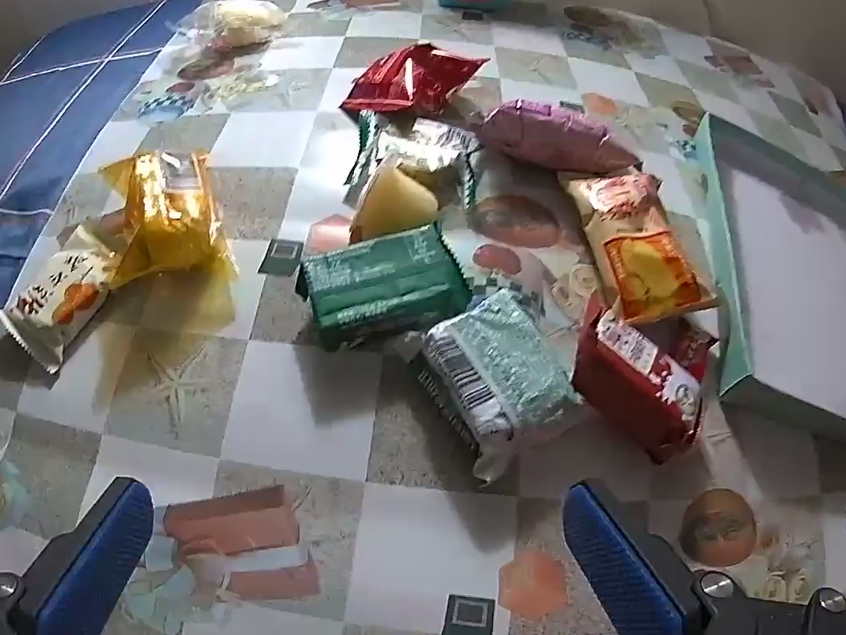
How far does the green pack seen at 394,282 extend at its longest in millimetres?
70 mm

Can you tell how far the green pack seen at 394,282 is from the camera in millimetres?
217 mm

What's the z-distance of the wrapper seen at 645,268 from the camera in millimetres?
210 mm

